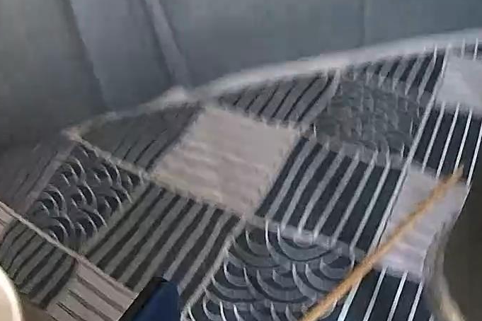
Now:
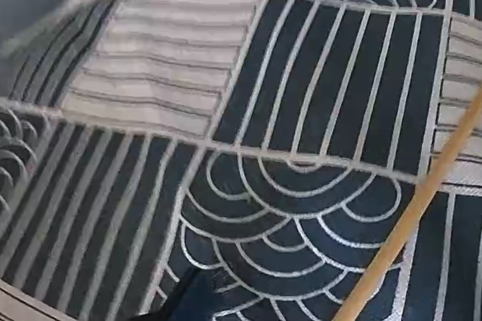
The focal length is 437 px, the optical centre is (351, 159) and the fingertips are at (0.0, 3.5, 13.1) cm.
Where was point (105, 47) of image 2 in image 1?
[188, 141]
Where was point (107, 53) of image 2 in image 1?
[189, 146]
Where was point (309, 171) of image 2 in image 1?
[305, 246]
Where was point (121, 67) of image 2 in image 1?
[197, 157]
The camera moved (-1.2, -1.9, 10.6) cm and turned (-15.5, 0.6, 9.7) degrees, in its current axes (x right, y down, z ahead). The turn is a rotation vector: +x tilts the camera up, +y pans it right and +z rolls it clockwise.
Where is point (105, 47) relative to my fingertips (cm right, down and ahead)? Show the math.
Same point in image 1: (188, 141)
Lens distortion: too large to triangulate
Depth by eye: about 16.8 cm
Right of the camera: about -11.0 cm
Down from the camera: about -5.0 cm
Offset = (right, down, depth) - fingertips = (-11.0, -5.0, 16.8) - (0.0, 3.5, 13.1) = (-11.0, -8.5, 3.7) cm
Would the fingertips close on that exact spot? no
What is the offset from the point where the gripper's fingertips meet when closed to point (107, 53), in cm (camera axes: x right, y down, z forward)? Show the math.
Same point in image 1: (189, 146)
Lens distortion: too large to triangulate
Depth by eye: about 16.6 cm
Right of the camera: about -10.7 cm
Down from the camera: about -4.7 cm
Offset = (right, down, depth) - fingertips = (-10.7, -4.7, 16.6) - (0.0, 3.5, 13.1) = (-10.7, -8.2, 3.5) cm
Would the fingertips close on that exact spot? no
